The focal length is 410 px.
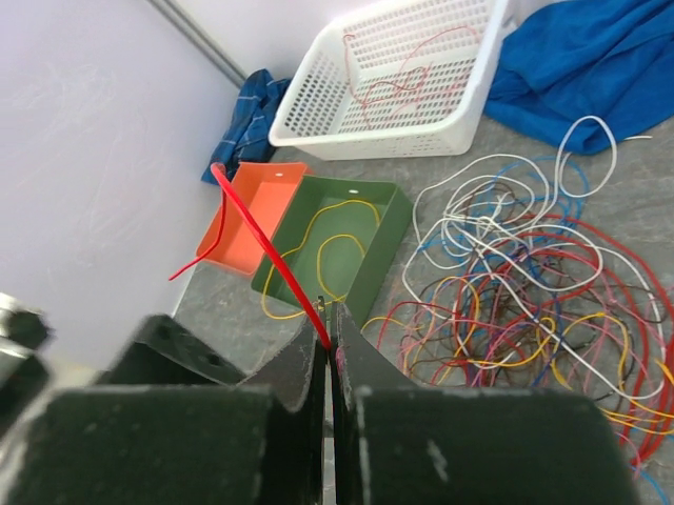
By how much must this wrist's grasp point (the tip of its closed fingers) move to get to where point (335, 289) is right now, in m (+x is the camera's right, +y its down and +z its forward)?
(0.002, 0.031, 0.442)

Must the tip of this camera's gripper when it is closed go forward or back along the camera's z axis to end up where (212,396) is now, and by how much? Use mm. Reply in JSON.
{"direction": "back", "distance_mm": 115}

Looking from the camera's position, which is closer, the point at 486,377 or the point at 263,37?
the point at 486,377

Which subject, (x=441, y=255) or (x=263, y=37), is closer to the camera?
(x=441, y=255)

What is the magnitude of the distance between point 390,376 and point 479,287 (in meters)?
0.406

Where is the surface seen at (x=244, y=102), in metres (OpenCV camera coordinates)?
(-0.192, -0.321, 0.871)

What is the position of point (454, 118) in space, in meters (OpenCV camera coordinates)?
(0.134, -0.152, 0.461)

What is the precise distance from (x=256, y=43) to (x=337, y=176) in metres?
0.369

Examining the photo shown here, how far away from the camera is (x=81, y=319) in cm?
75.0

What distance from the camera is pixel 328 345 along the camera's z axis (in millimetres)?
103

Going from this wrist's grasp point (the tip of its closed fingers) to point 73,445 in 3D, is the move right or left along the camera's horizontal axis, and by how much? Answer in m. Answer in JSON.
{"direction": "left", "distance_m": 0.018}

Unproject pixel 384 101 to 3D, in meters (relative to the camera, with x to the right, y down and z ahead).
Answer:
(0.085, -0.260, 0.703)

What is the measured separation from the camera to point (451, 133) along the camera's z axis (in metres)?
0.499

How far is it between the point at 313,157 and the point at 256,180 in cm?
12.3

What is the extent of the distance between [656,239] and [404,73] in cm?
47.1

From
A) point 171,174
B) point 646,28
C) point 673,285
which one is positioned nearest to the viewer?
point 673,285

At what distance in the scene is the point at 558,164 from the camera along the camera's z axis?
18.87 inches

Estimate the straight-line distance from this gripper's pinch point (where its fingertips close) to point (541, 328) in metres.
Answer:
0.339

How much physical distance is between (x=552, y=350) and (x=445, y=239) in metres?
0.184

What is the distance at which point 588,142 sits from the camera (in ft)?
1.510

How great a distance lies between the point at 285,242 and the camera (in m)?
0.647

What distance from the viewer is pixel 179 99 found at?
33.66 inches

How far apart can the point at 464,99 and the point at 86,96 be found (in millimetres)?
652

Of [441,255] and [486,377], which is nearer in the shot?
[486,377]

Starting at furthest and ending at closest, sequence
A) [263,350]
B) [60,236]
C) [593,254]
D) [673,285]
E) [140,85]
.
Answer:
1. [140,85]
2. [60,236]
3. [263,350]
4. [593,254]
5. [673,285]

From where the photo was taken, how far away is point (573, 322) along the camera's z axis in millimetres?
400

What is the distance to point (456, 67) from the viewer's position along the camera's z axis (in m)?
0.639
